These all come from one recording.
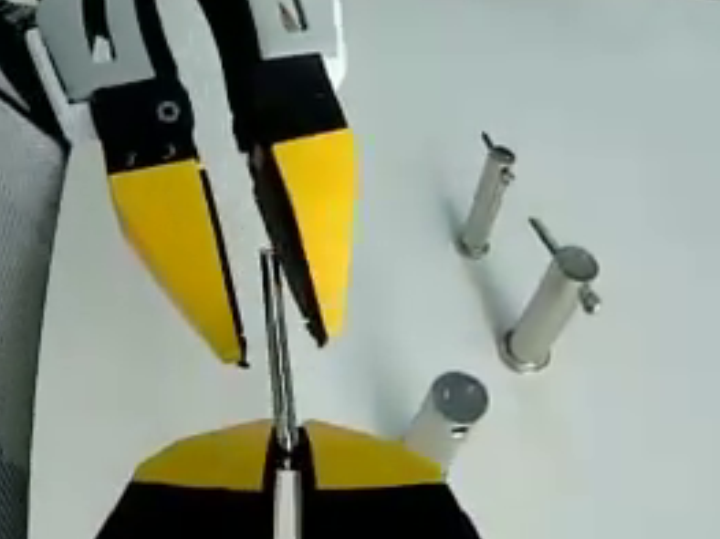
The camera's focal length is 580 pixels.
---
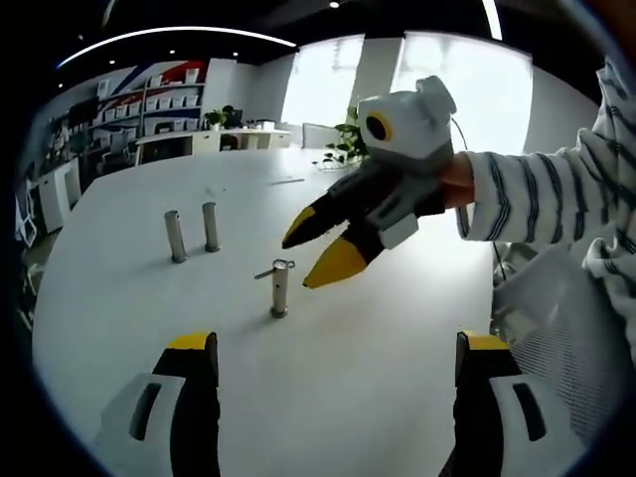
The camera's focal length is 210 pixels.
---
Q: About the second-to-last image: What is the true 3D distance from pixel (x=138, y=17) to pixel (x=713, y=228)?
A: Approx. 37.6 centimeters
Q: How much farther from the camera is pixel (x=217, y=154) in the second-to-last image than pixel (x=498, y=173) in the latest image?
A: 18.3 centimeters
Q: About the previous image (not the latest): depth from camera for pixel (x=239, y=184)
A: Approx. 32.5 centimeters
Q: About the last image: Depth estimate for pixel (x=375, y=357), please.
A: Approx. 17.8 centimeters
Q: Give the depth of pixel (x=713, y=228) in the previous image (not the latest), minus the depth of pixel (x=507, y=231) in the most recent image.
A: 18.1 centimeters
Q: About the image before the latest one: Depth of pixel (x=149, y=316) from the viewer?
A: Approx. 25.8 centimeters
